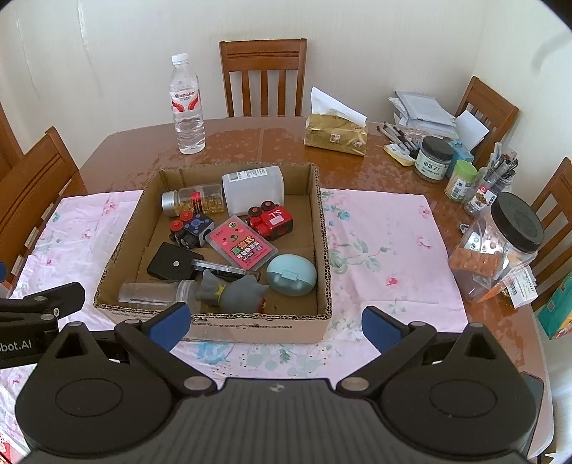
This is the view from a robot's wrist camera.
Suppose the image is mirrored so that its top and bottom trade places. Is the black case @ (173, 266) then on the right or left side?
=> left
Placing a thin print of this photo face down on a lightbox and looking down through the paper, which side would the black-and-blue cube toy @ (193, 230) appear on: right or left?
=> right
